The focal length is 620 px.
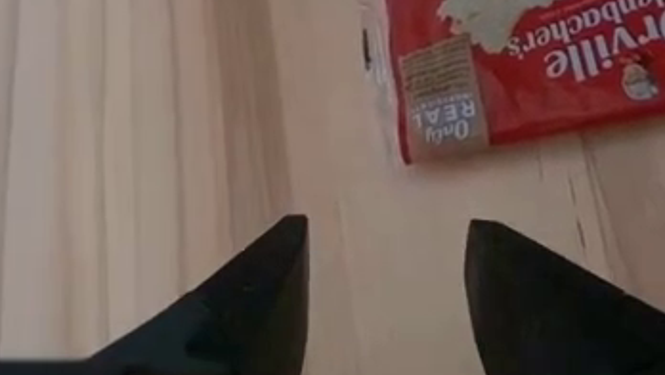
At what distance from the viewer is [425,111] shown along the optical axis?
218mm

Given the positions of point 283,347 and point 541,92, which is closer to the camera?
point 283,347

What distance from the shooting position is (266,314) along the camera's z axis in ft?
0.23

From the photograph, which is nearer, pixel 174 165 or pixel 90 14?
pixel 174 165

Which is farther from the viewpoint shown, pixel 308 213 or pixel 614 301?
pixel 308 213

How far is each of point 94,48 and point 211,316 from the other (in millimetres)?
266

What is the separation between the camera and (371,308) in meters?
0.22

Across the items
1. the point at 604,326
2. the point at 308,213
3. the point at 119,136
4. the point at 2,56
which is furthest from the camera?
the point at 2,56

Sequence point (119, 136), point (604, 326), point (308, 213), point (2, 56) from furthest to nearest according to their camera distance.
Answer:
1. point (2, 56)
2. point (119, 136)
3. point (308, 213)
4. point (604, 326)

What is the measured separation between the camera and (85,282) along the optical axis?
0.27 m

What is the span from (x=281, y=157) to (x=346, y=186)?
0.03 meters

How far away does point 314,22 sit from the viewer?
0.860ft

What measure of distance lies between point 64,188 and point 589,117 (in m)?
0.22

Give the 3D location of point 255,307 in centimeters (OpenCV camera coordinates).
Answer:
(-0.9, 1.3, 7.2)

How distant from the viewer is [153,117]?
10.94 inches

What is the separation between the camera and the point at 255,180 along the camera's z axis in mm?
252

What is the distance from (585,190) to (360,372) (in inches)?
3.92

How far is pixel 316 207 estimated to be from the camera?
241mm

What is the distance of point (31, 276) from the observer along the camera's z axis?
0.910ft

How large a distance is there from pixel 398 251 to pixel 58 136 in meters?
0.17

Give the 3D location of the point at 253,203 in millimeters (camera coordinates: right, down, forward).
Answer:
(-32, 6, 250)

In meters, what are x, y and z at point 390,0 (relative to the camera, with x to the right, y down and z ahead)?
(0.023, -0.073, 0.237)

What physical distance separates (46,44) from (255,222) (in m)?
0.16
